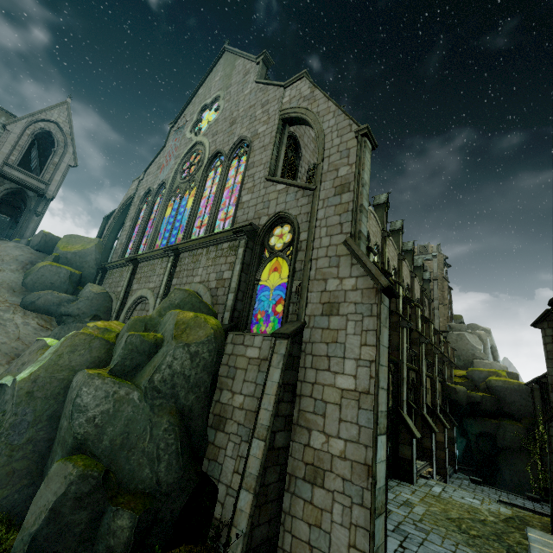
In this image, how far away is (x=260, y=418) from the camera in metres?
7.91

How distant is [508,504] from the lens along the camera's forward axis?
1458 cm

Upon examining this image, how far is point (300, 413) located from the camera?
8367 millimetres

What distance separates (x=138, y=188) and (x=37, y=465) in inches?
909

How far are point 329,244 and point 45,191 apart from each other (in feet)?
90.3

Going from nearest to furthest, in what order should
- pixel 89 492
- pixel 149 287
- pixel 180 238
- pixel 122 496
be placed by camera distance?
pixel 89 492
pixel 122 496
pixel 149 287
pixel 180 238

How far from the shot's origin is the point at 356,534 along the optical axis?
255 inches

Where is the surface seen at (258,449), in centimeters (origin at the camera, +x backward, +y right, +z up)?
(-749, -48, -469)

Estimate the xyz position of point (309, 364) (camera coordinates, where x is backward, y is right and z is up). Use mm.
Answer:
(-8758, 1054, -2778)

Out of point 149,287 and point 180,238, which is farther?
point 180,238

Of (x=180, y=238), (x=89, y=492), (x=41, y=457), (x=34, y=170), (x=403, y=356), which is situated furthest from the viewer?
(x=180, y=238)

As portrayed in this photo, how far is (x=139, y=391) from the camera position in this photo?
7.77 metres

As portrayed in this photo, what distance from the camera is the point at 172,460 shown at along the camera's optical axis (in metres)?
7.18

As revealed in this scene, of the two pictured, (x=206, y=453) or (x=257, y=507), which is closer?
(x=257, y=507)

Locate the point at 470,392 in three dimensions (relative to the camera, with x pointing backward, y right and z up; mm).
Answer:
(-31688, 22231, -13319)

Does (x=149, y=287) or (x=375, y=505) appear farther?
(x=149, y=287)

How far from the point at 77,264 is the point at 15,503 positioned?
17.3 metres

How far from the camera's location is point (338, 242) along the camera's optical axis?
9734mm

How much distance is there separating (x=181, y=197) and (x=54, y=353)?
12839mm

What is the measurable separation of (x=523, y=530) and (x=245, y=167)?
68.1ft

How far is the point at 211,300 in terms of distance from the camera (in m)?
12.5

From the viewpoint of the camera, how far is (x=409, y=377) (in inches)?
822

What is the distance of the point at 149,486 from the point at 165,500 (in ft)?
1.82
